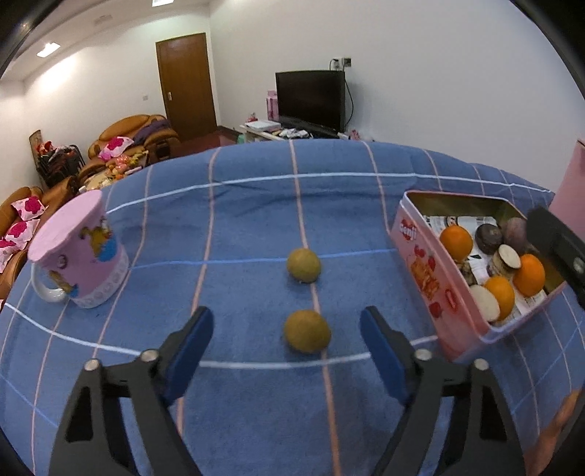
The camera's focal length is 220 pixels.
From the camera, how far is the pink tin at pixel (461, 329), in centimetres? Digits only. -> 10.3
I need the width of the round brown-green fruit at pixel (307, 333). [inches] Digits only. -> 1.0
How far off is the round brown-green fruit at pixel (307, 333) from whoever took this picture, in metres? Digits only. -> 0.124
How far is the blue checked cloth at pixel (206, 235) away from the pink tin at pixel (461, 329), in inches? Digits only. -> 9.0
